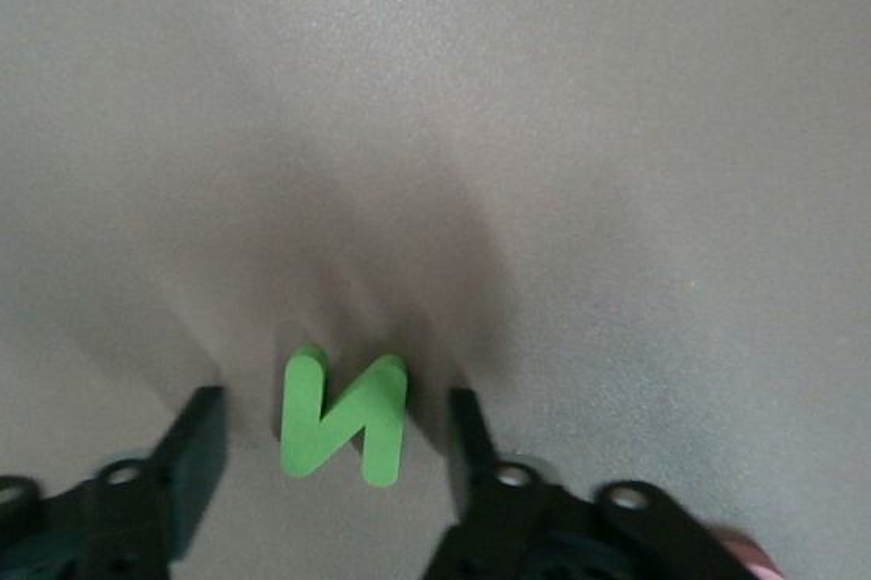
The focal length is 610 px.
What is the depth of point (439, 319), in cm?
15.1
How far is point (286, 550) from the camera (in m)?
0.163
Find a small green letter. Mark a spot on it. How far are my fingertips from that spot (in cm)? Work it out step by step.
Where the fingertips would meet: at (334, 439), depth: about 16.4 cm
Small green letter: at (373, 403), depth: about 14.7 cm
Ahead = object depth - fingertip depth = 14.7 - 16.4 = -1.7 cm
Right of the fingertips: about 1.0 cm
Down from the fingertips: about -1.5 cm
Distance = sqrt(ahead^2 + right^2 + down^2) = sqrt((-1.7)^2 + 1.0^2 + (-1.5)^2) = 2.5 cm
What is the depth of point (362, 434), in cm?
15.6
